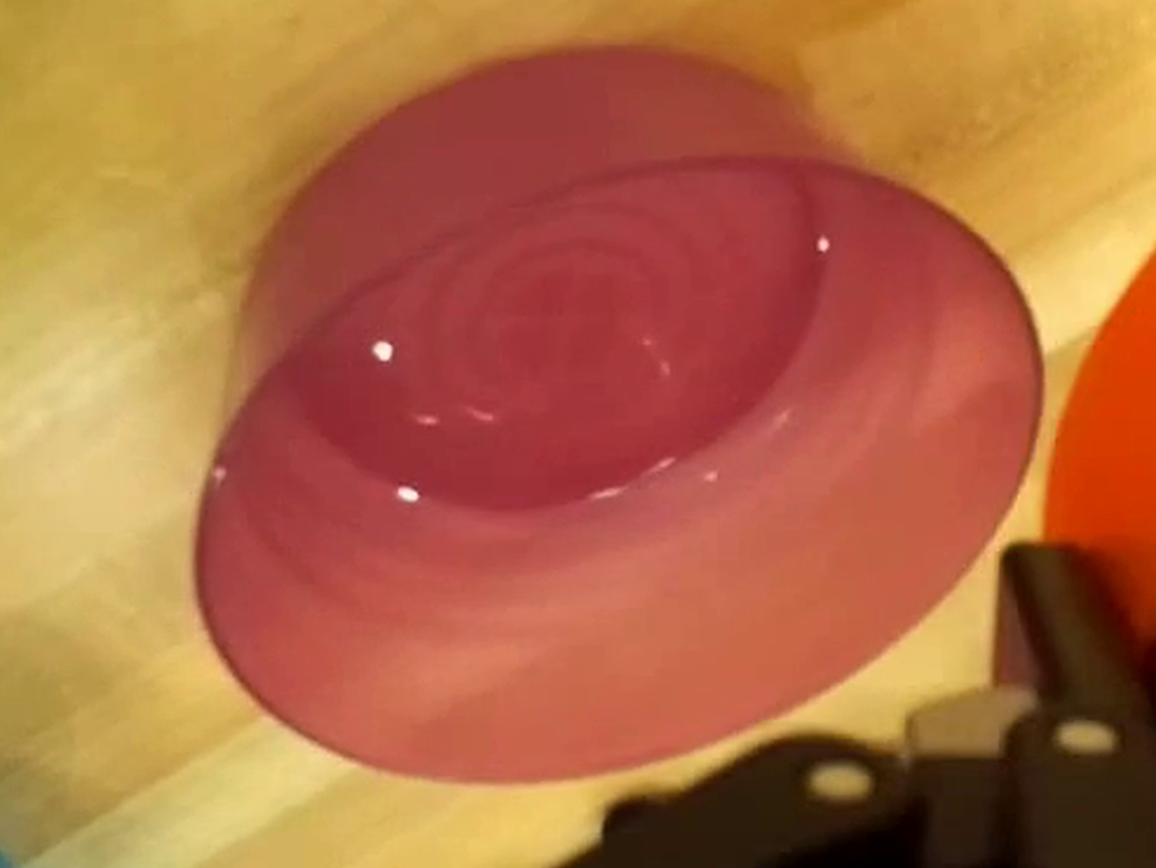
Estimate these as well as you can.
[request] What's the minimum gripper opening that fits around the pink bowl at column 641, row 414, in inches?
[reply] 4.5
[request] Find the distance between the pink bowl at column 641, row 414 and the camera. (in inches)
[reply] 11.1
